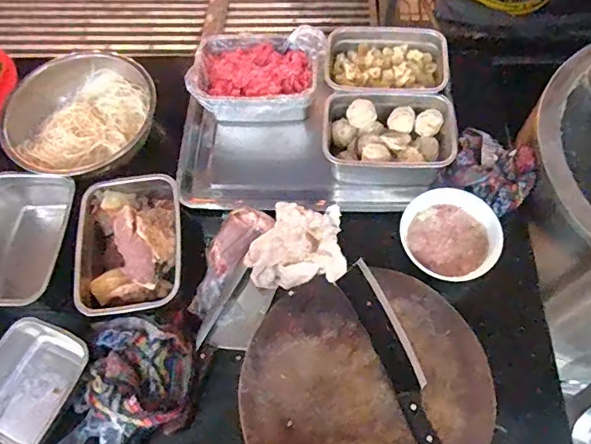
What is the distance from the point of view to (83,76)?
0.882 metres

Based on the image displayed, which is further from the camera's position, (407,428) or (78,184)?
(78,184)

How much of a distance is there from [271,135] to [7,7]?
1.725 metres

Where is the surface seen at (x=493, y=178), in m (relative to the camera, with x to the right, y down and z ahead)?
(0.320, -0.070, 0.761)

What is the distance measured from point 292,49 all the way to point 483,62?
1.294m

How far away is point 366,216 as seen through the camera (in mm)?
779

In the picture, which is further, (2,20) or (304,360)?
(2,20)

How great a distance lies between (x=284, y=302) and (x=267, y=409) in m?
0.147

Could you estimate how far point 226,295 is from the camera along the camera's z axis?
73.8 centimetres

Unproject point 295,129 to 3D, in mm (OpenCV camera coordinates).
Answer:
(2, -169, 876)

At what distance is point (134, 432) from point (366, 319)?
346 mm

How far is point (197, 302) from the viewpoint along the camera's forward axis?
731 mm

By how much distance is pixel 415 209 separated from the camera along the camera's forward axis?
0.735 metres

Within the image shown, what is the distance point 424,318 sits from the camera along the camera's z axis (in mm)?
675

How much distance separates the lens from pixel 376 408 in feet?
2.071

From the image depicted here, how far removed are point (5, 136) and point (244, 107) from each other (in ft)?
1.329

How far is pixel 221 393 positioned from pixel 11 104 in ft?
1.920

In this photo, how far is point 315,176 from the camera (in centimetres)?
86.0

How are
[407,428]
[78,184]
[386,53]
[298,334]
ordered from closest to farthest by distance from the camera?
[407,428], [298,334], [78,184], [386,53]

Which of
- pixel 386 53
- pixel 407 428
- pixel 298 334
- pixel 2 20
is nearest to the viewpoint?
pixel 407 428

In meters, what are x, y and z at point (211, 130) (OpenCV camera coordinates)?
(-0.152, -0.167, 0.888)

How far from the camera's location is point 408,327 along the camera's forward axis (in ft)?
2.207

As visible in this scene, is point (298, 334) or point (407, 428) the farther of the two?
point (298, 334)
